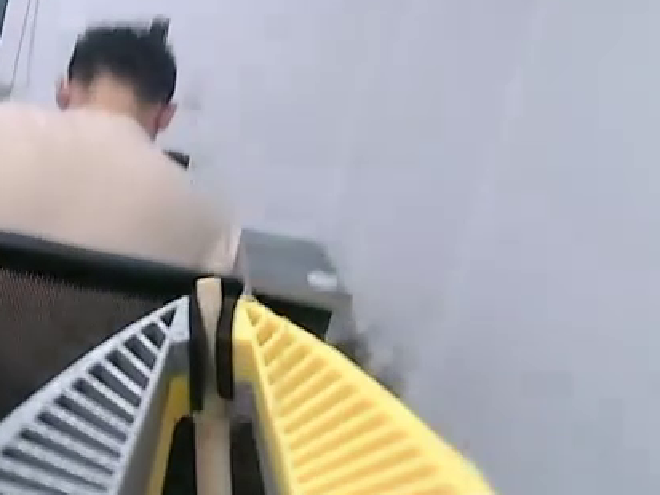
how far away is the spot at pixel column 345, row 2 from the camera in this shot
2.36 meters
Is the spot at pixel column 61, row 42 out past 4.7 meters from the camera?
no
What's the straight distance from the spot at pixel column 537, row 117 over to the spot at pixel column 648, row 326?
0.57 meters
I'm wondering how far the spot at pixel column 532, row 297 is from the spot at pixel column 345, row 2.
1.24 meters
